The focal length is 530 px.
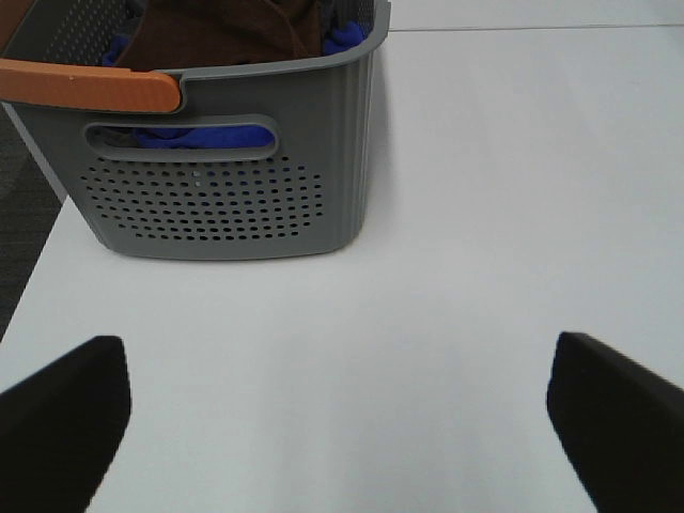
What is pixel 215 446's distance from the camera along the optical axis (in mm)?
348

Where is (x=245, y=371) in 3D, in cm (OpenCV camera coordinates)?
(-6.8, 10.0, 38.2)

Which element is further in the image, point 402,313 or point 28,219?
point 28,219

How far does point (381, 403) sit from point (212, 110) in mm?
222

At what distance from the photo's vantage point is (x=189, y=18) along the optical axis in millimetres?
468

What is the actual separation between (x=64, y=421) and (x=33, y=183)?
164.9cm

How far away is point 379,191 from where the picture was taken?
49.7 centimetres

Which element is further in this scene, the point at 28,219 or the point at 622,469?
the point at 28,219

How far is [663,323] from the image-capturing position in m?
0.397

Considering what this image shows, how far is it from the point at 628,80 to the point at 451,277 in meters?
0.358

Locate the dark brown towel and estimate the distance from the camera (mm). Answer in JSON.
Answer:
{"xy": [230, 32], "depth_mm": 476}

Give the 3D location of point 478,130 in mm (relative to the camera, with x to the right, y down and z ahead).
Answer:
(144, -107, 553)

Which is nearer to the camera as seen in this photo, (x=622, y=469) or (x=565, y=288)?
(x=622, y=469)

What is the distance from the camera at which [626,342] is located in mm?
388

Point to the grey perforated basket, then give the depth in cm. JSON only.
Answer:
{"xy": [230, 192], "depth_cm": 37.6}

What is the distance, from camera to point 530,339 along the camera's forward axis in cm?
39.2

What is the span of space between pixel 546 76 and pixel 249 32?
1.141 feet

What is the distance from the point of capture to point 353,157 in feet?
1.216

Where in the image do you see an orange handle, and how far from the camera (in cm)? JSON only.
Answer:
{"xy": [86, 86], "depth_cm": 30.0}

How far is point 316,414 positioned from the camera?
1.180 ft
